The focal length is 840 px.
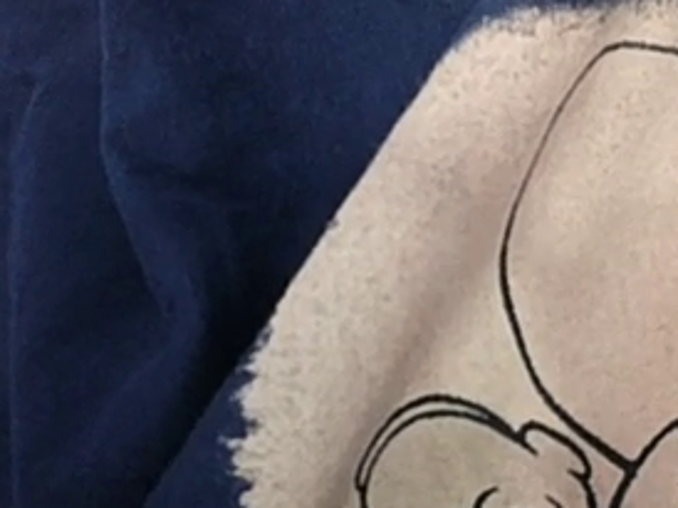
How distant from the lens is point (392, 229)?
0.360 feet

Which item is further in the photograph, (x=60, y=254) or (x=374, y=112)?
(x=60, y=254)

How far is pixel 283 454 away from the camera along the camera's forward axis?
115 mm

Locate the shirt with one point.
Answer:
(21, 286)

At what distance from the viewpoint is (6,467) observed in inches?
6.94

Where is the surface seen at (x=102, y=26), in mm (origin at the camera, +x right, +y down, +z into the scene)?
(-47, -47, 163)

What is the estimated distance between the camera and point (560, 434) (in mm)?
104

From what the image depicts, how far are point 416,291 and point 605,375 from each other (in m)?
0.03

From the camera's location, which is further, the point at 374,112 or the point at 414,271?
the point at 374,112

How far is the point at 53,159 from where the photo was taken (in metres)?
0.17

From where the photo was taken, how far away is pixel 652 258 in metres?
0.10

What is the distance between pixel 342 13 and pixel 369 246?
0.168 ft

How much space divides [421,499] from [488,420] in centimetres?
1.4

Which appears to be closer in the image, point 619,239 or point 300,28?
point 619,239

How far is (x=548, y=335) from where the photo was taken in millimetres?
106

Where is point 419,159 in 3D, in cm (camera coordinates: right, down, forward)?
(1.0, -1.2, 10.9)

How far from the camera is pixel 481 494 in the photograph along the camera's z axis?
0.353 ft

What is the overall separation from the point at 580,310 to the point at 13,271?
4.90 inches
